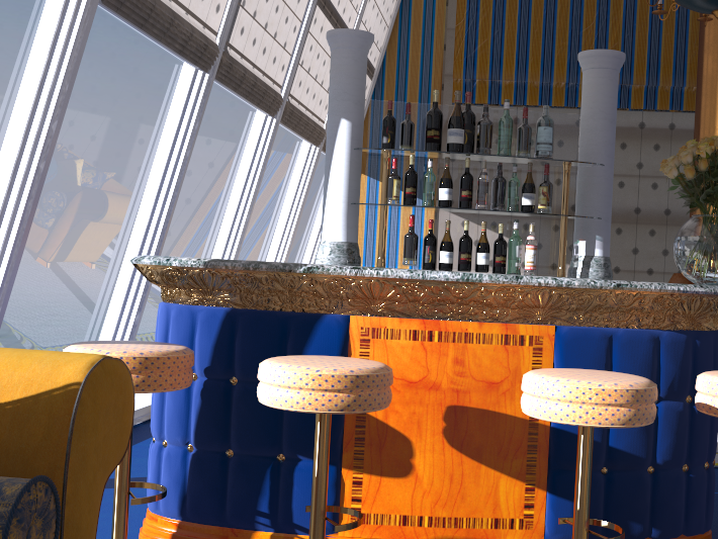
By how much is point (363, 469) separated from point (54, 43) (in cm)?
223

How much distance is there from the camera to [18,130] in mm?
3858

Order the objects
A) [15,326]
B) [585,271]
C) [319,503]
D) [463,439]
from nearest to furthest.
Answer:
[319,503] < [463,439] < [585,271] < [15,326]

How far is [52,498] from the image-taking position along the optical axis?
1.77 m

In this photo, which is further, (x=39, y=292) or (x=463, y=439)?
(x=39, y=292)

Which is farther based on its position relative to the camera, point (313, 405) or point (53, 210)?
point (53, 210)

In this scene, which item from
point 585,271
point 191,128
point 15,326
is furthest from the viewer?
point 15,326

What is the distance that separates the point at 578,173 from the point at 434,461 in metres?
1.99

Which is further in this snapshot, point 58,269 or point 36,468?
point 58,269

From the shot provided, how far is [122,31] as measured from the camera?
85.0 feet

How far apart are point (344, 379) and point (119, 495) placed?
2.88 ft

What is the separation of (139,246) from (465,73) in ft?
16.9

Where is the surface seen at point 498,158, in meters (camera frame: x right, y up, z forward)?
(0.66, 0.53, 4.23)

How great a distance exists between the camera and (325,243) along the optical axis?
4311 mm

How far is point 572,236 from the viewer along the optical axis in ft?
14.4

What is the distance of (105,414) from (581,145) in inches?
122

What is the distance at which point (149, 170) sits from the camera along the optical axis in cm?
2651

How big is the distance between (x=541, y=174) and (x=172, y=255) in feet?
78.4

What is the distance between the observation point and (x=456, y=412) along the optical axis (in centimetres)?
301

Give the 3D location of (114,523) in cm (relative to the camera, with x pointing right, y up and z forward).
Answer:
(-75, -78, 282)

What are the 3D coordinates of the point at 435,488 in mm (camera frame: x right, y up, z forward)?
(258, -738, 3009)

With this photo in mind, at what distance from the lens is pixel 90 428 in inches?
73.9

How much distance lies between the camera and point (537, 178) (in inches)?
172
